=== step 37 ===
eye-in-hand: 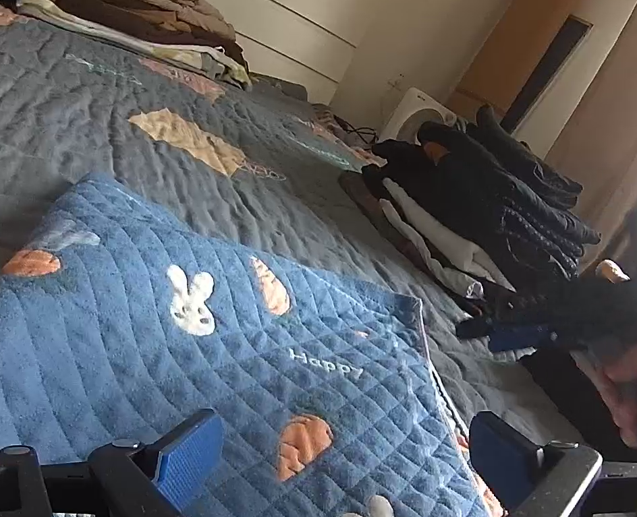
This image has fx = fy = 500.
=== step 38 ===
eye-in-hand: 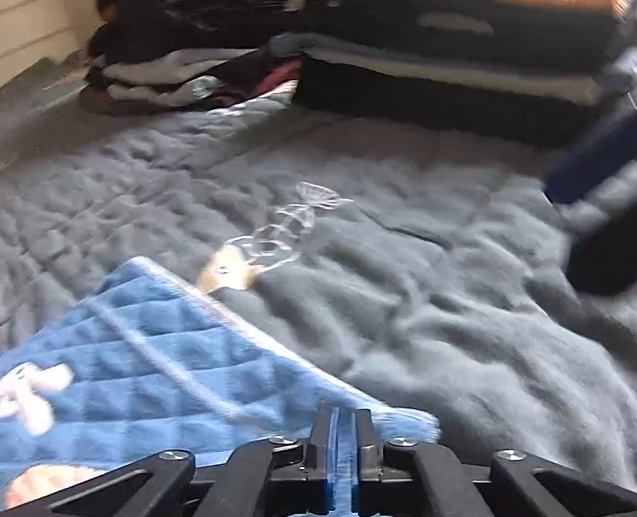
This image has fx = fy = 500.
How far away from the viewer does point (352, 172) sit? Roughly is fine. about 40 cm
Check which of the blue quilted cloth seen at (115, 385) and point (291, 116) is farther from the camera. point (291, 116)
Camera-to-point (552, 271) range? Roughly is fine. about 25 cm
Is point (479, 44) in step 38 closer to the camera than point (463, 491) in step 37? nope
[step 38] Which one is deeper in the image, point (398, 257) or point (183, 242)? point (183, 242)
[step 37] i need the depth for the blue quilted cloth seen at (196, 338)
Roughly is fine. about 34 cm
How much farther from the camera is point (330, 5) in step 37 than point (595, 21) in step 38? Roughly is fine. 145 cm
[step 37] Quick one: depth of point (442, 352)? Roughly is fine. about 54 cm
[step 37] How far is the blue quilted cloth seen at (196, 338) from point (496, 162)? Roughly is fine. about 59 cm
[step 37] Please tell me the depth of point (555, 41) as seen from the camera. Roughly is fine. about 188 cm
